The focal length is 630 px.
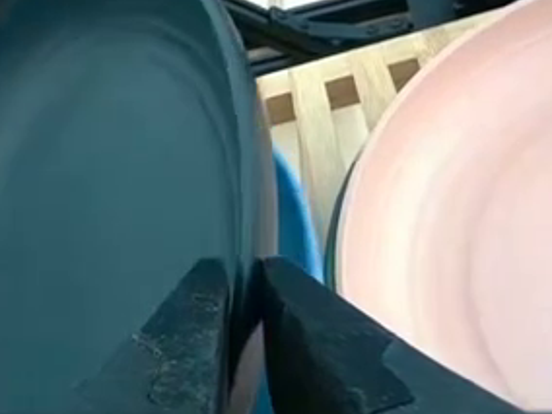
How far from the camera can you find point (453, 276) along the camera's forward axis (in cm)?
19.9

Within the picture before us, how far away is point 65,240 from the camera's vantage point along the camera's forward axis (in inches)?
6.98

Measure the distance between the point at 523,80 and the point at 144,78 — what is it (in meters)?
0.128

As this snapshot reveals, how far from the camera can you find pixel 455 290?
197mm

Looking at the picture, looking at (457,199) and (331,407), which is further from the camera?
(457,199)

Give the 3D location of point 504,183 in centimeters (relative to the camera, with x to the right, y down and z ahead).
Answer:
(7.1, -0.8, 21.1)

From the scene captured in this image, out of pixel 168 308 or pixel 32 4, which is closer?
pixel 168 308

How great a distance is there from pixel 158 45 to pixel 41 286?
77 millimetres

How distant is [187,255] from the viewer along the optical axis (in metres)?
0.146

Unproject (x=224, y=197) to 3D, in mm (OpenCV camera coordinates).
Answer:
(-12, -2, 141)

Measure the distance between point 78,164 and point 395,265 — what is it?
0.323 feet

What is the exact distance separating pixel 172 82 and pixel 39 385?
0.089 metres

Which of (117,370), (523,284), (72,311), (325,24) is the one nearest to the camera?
(117,370)

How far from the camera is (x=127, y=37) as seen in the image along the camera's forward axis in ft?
0.580

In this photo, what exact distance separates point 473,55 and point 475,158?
35mm

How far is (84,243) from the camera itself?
0.564 ft

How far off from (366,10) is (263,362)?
49.5 cm

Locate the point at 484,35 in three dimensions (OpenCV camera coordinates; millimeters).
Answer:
(69, -57, 218)

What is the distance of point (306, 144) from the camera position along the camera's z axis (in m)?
0.271

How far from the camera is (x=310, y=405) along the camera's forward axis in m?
0.084

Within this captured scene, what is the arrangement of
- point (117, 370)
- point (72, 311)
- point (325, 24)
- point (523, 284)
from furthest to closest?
point (325, 24) → point (523, 284) → point (72, 311) → point (117, 370)

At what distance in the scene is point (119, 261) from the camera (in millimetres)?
162
